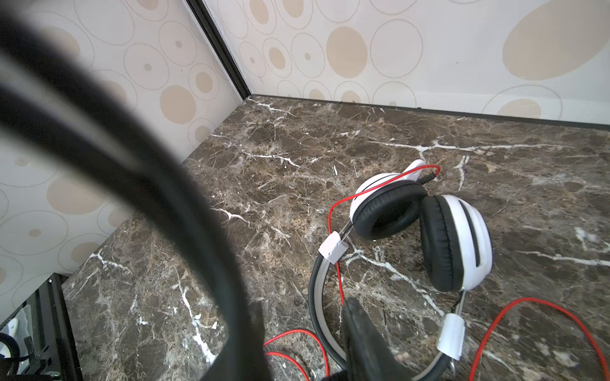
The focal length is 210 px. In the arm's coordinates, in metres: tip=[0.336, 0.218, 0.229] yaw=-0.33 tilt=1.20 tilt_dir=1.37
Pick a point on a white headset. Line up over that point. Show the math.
White headset: pixel (455, 243)
Going straight down, the gripper lands at: (362, 355)
Offset right in the image ~ 0.112 m
Offset up in the image ~ 0.069 m
Image right, in the arm's axes = (cos(yaw), sin(yaw)) = (cos(-0.33), sin(-0.33)) = (0.946, -0.324)
Image up, in the arm's axes = (-sin(yaw), cos(yaw)) = (0.324, 0.946)
Move = offset right * image right + offset up * image up = 0.112 * (0.946, -0.324) + 0.069 * (0.324, 0.946) = (0.128, 0.029) m
Target = tip + move = (0.336, 0.218) + (0.128, 0.029) = (0.464, 0.247) m
Distance to move = sqrt(0.128**2 + 0.029**2) = 0.131 m
Lined up before the move (within 0.02 m)? 0.131 >= 0.02, so no
